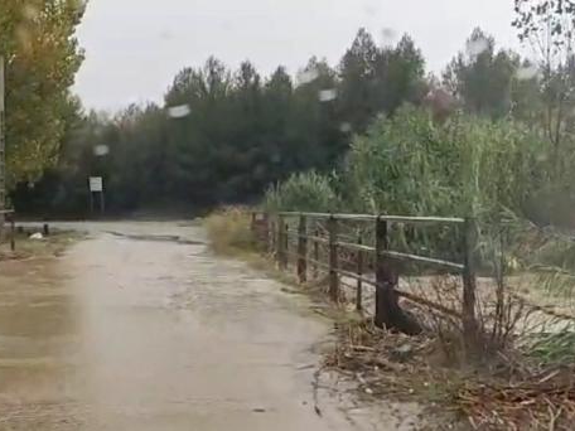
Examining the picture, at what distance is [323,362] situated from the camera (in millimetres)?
6604

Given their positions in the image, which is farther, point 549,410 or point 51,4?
point 51,4

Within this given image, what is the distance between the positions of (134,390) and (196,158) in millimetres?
42530

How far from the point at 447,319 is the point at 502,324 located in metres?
0.53

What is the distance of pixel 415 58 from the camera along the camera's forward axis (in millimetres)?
43690

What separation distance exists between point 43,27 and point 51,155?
4380mm

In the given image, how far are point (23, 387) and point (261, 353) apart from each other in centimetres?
181

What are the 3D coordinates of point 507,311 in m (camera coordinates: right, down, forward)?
(1.22, 0.54, 5.70)

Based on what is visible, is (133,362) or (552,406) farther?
(133,362)

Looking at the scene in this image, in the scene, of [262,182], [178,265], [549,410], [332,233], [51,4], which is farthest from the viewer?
[262,182]

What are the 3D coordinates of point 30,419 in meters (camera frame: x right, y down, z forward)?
(-1.27, 1.01, 5.03)

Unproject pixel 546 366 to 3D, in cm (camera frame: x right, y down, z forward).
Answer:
(136, 79, 540)

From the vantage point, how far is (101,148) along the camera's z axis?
49120 mm

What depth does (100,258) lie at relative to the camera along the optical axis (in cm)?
1780

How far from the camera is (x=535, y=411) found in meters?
4.77

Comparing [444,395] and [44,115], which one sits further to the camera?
[44,115]

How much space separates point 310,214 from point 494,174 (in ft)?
14.9

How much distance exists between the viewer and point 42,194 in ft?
166

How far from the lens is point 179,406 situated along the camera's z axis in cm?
531

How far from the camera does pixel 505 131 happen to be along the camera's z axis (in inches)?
686

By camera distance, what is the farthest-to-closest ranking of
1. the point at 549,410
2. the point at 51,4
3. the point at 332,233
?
the point at 51,4
the point at 332,233
the point at 549,410

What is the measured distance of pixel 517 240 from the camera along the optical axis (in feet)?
20.1

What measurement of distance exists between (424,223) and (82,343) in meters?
2.61
